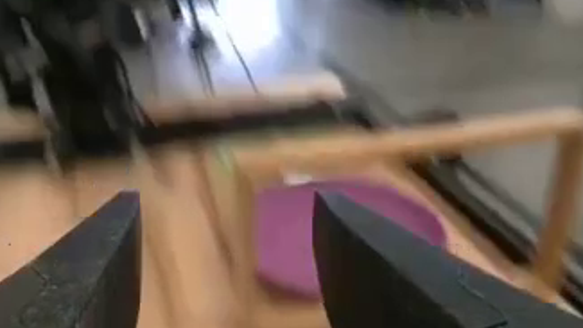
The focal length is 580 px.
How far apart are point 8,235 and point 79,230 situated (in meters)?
0.548

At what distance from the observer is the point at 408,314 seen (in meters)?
0.078

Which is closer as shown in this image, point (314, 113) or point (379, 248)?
point (379, 248)

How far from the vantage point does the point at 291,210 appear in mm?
602

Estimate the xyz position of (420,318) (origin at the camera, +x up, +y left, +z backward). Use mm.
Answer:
(-18, -15, -76)

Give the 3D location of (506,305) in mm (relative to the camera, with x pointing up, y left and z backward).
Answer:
(-15, -23, -71)

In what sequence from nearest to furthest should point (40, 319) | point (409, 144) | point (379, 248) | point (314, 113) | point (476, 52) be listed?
point (40, 319), point (379, 248), point (409, 144), point (314, 113), point (476, 52)

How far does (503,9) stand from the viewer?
188.80 inches

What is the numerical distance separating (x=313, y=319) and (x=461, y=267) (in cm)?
38.6

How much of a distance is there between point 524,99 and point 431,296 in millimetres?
3395

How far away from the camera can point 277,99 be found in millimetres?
857

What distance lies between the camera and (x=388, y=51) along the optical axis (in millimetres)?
3932

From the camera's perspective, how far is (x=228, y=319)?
483 mm

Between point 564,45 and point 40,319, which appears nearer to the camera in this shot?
point 40,319

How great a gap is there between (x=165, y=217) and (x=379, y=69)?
315.3cm

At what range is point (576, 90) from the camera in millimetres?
3367

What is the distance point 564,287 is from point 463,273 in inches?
19.26

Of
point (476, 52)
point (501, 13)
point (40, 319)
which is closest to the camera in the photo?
point (40, 319)

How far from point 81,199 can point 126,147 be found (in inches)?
4.38

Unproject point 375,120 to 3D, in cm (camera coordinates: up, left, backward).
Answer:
(5.8, -10.7, -80.0)

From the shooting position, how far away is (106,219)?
88 mm

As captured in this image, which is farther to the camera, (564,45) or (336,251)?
(564,45)

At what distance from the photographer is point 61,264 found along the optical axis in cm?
7.1
